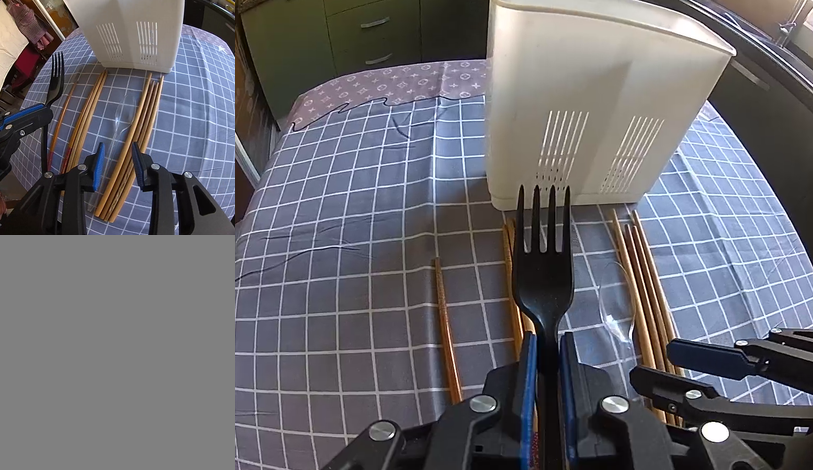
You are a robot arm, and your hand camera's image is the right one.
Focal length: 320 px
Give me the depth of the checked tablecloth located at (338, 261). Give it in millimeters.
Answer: About 212 mm.
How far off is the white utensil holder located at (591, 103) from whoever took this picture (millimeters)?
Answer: About 170 mm.
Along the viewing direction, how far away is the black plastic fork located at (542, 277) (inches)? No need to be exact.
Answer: About 5 in.
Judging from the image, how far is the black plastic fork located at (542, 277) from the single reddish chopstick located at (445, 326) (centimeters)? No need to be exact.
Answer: About 9 cm.
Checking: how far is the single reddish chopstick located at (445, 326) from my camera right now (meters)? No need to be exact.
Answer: About 0.19 m.
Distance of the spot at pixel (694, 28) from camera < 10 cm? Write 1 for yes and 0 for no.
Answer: 0
